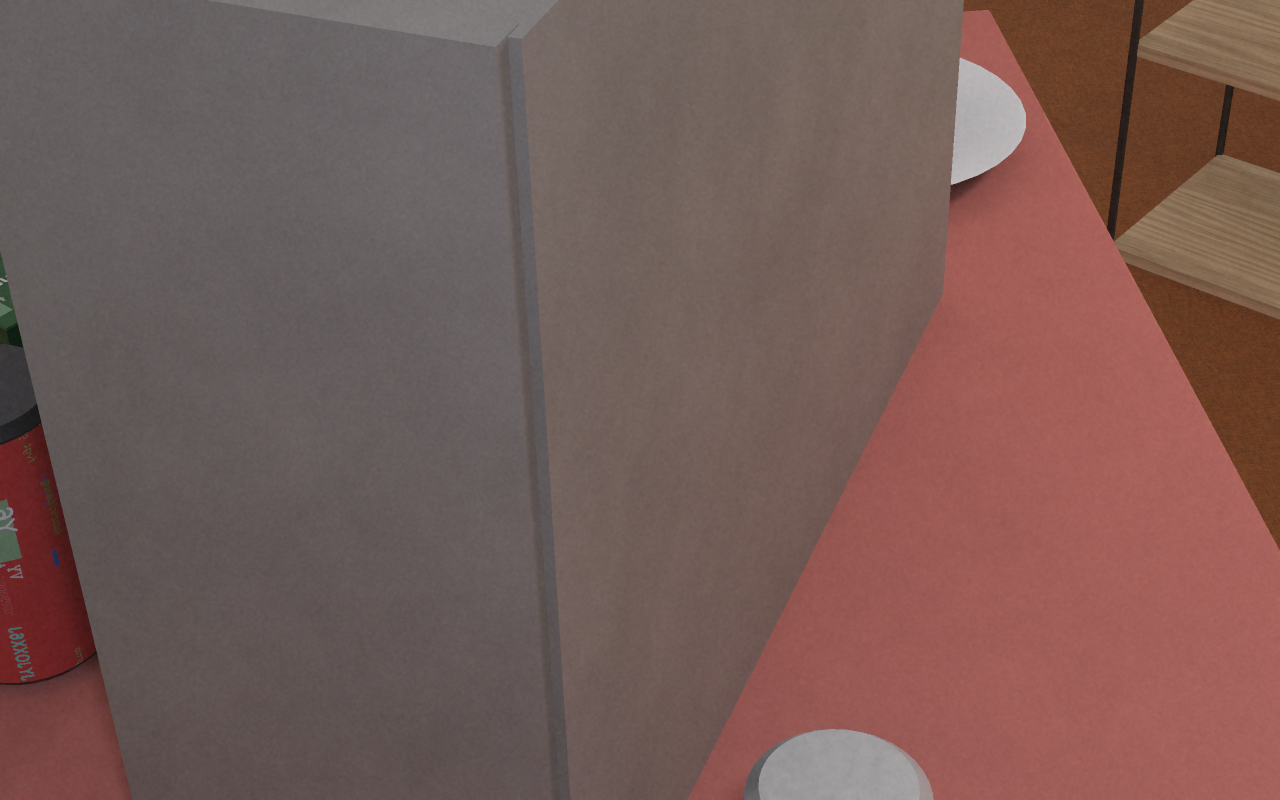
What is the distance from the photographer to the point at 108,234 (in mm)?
567

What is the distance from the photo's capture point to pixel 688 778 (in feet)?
2.508

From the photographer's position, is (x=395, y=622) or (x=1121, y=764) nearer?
(x=395, y=622)

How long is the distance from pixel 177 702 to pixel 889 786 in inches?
9.16

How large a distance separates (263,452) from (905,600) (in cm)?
34.3

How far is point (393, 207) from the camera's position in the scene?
0.524m

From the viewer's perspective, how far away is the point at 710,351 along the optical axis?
68.2 centimetres

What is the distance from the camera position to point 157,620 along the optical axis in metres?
0.655

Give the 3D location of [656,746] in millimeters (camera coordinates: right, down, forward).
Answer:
(6, 117, 716)

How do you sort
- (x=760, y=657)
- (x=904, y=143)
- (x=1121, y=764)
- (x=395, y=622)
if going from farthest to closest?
(x=904, y=143) → (x=760, y=657) → (x=1121, y=764) → (x=395, y=622)

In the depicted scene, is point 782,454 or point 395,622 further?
point 782,454

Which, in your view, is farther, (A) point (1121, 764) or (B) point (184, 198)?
(A) point (1121, 764)

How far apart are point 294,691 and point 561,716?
0.088 meters

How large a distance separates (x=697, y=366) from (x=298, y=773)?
0.181 m

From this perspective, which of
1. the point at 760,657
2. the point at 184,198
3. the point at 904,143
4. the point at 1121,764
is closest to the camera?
the point at 184,198

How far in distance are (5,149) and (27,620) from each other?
291mm

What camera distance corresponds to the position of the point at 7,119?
557 mm

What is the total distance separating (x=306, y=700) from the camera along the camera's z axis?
0.649 meters

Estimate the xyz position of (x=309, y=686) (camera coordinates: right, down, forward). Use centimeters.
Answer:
(-10.1, 8.7, 64.5)

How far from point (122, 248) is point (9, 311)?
0.447m

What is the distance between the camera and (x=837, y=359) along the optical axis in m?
0.851

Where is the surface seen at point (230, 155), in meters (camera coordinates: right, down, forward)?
(-0.103, -0.062, 0.535)

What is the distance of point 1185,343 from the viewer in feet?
8.157
